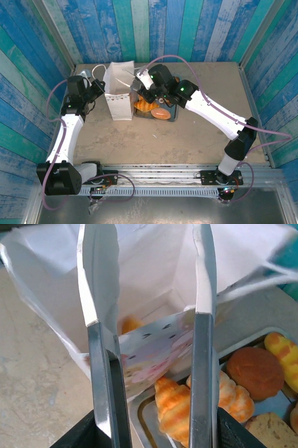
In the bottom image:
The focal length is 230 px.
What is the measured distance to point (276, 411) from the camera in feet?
1.248

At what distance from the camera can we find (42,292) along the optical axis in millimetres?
208

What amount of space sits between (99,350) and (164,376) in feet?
0.963

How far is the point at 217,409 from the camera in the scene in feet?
0.272

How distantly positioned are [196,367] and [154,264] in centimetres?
28.3

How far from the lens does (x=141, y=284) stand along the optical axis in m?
0.362

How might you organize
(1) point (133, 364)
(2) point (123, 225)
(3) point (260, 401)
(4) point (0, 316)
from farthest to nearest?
(4) point (0, 316) > (3) point (260, 401) > (2) point (123, 225) > (1) point (133, 364)

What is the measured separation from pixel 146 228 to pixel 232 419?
265 mm

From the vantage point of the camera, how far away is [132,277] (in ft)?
1.105

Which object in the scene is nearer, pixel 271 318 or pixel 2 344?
pixel 2 344

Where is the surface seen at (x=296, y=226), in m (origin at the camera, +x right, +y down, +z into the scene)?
(0.291, -0.216, 0.441)

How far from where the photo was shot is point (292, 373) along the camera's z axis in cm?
38.3

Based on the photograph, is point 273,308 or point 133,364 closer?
point 133,364

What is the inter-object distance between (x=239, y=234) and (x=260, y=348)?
238 mm

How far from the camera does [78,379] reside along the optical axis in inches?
15.47

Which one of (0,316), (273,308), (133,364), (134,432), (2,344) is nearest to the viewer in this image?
(133,364)

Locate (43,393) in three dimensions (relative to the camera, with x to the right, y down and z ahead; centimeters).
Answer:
(-17.8, 9.8, 37.9)

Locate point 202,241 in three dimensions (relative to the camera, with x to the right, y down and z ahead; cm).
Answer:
(2.5, -4.4, 10.5)

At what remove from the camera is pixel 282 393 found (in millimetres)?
395

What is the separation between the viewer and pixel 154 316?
1.430 ft

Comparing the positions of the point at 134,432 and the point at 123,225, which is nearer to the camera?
the point at 123,225

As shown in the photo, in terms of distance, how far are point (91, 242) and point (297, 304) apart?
1.714 feet

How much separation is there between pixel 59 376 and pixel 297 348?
1.394 feet
